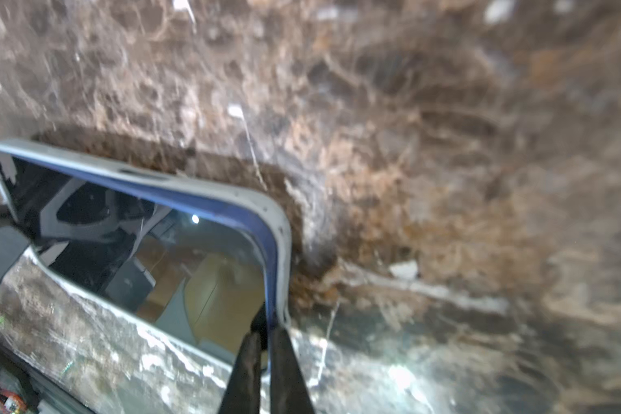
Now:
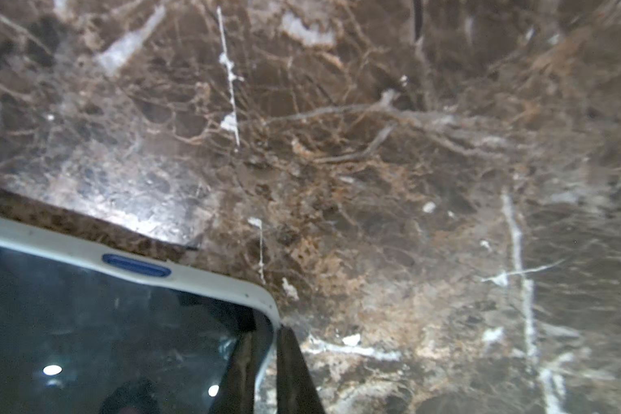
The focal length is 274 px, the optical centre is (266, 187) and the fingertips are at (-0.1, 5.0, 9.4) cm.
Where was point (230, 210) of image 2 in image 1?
[209, 104]
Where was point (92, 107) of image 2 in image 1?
[93, 37]
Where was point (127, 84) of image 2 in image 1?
[104, 3]
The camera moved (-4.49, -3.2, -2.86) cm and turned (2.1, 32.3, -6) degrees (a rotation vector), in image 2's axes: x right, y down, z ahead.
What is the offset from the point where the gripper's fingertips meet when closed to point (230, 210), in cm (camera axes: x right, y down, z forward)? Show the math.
Same point in image 1: (209, 104)
Lens distortion: small
Without the rotation = (209, 104) rotated by (-2.1, -32.3, 6) degrees = (18, 71)
Shift in x = 18 - 230 = -212 px
Pixels from centre = 18 - 266 = -248 px
Depth = (focal length * move right - pixels from centre * move ahead) / shift = (274 * (-4.49) - (-248) * (-2.86)) / (-212) = (-1230.26 - 709.28) / (-212) = -1939.54 / (-212) = 9.1 cm
Right of the camera = (x - centre x) * depth / focal length = (230 - 266) * 9.1 / 274 = -1.2 cm
Down from the camera = (y - centre y) * depth / focal length = (210 - 187) * 9.1 / 274 = 0.8 cm
From the fingertips = (right, down, depth) - fingertips = (-1.2, 0.8, 9.1) - (-0.1, 5.0, 9.4) = (-1.1, -4.2, -0.3) cm
Would the fingertips close on that exact spot? no
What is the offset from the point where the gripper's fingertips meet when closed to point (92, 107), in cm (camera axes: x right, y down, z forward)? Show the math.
Same point in image 1: (93, 37)
Lens distortion: small
Without the rotation = (93, 37) rotated by (-2.1, -32.3, 6) degrees = (-246, -119)
Shift in x = -246 - 92 = -338 px
Pixels from centre = -246 - 266 = -512 px
Depth = (focal length * move right - pixels from centre * move ahead) / shift = (274 * (-4.49) - (-512) * (-2.86)) / (-338) = (-1230.26 - 1464.32) / (-338) = -2694.58 / (-338) = 8.0 cm
Right of the camera = (x - centre x) * depth / focal length = (92 - 266) * 8.0 / 274 = -5.1 cm
Down from the camera = (y - centre y) * depth / focal length = (107 - 187) * 8.0 / 274 = -2.3 cm
From the fingertips = (right, down, depth) - fingertips = (-5.1, -2.3, 8.0) - (-0.1, 5.0, 9.4) = (-5.0, -7.3, -1.4) cm
Would the fingertips close on that exact spot? no
